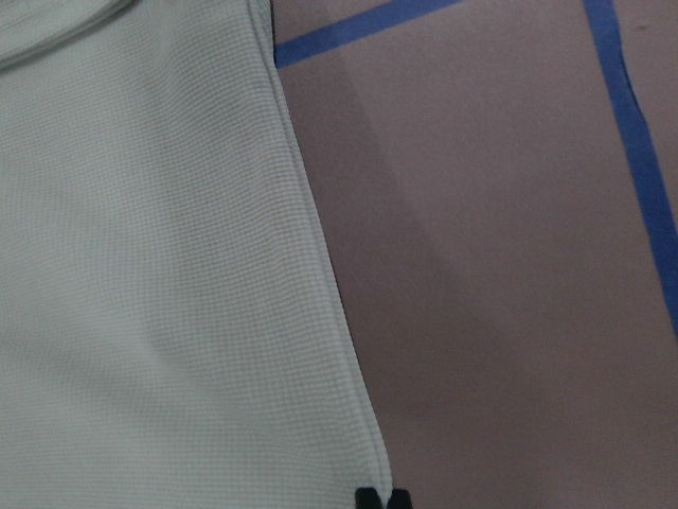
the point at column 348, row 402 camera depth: 0.169 m
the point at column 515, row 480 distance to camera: 0.193 m
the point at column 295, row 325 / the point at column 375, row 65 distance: 0.111 m
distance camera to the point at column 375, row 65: 0.202 m
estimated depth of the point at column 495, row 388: 0.194 m
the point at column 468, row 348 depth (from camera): 0.196 m
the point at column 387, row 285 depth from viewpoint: 0.202 m
